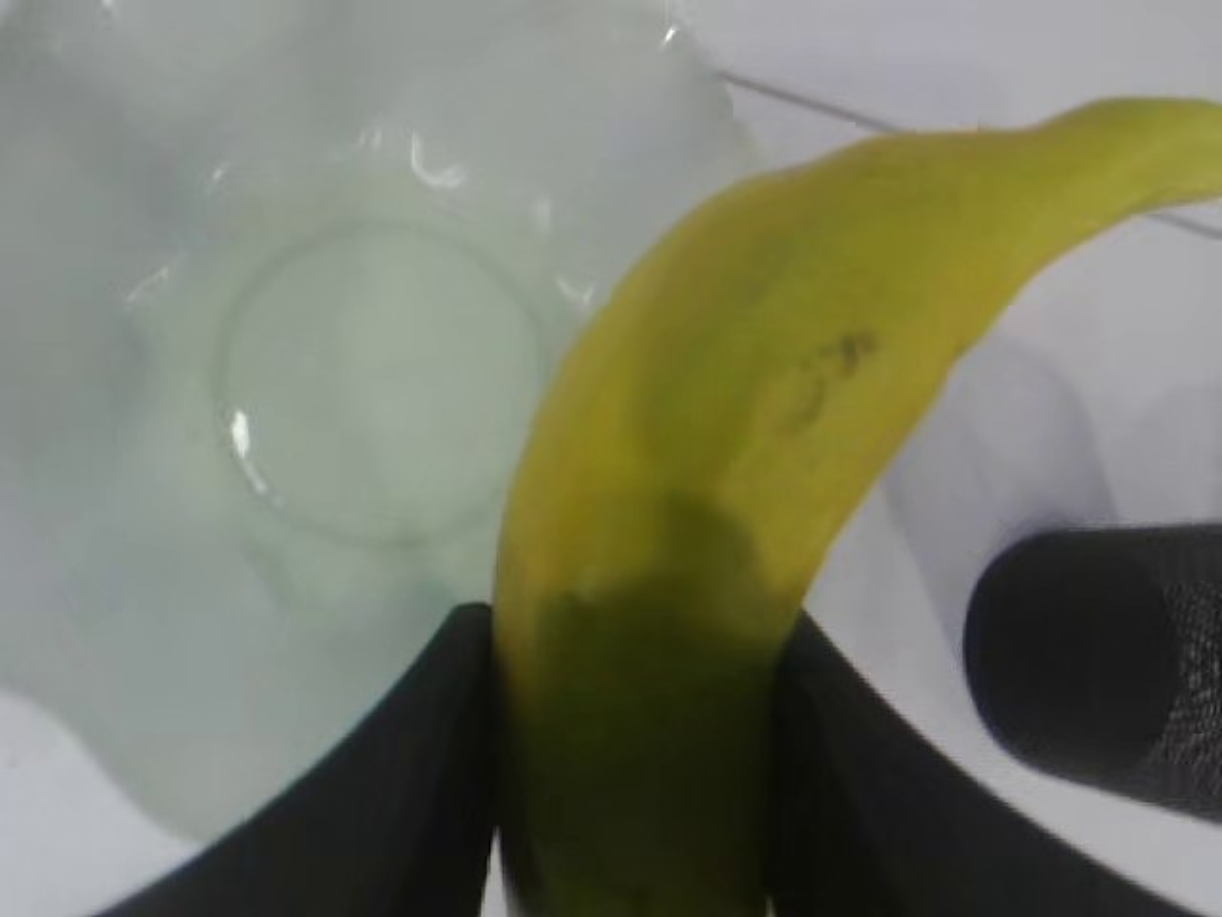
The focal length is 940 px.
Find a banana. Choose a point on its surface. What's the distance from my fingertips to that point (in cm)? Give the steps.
Where the fingertips would meet: at (628, 675), depth: about 12.0 cm
Banana: at (764, 459), depth: about 8.7 cm
Ahead = object depth - fingertip depth = 8.7 - 12.0 = -3.3 cm
Right of the fingertips: about 1.2 cm
Down from the fingertips: about -2.9 cm
Total distance = sqrt(ahead^2 + right^2 + down^2) = sqrt((-3.3)^2 + 1.2^2 + (-2.9)^2) = 4.6 cm
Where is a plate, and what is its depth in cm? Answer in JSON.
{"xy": [363, 383], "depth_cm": 26.6}
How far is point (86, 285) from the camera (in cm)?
24.7
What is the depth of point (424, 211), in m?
0.270
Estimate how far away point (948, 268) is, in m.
0.090
